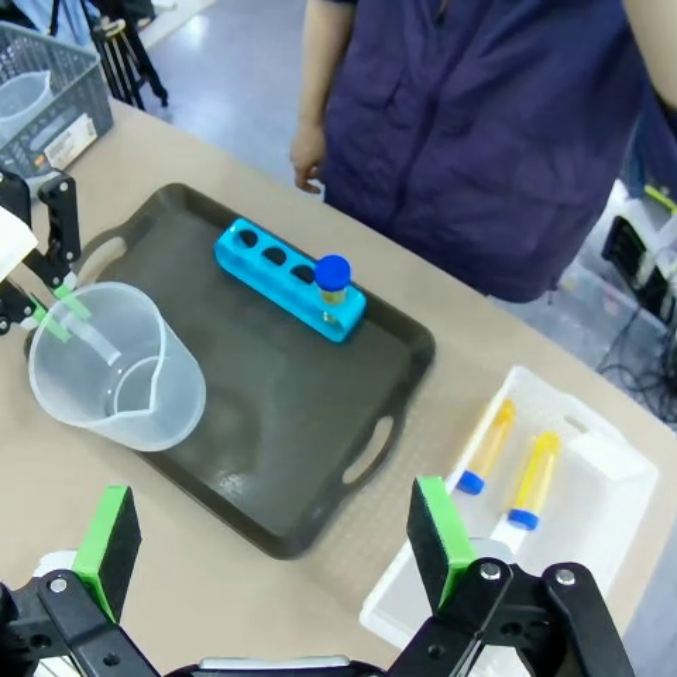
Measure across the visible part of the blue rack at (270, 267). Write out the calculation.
Real size ≈ 17.4 cm
Opposite edges: (223, 234), (357, 323)
Size in pixels = sqrt((357 - 223)^2 + (323 - 234)^2) = 161 px
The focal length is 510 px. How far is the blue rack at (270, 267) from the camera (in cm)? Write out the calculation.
Distance = focal length * real size / size in pixels = 510 * 17.4 / 161 = 55.1 cm
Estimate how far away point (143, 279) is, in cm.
59.8
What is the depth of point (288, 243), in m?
0.611
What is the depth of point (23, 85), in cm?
61.2
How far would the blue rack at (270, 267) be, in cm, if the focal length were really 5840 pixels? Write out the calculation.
Distance = focal length * real size / size in pixels = 5840 * 17.4 / 161 = 631.2 cm
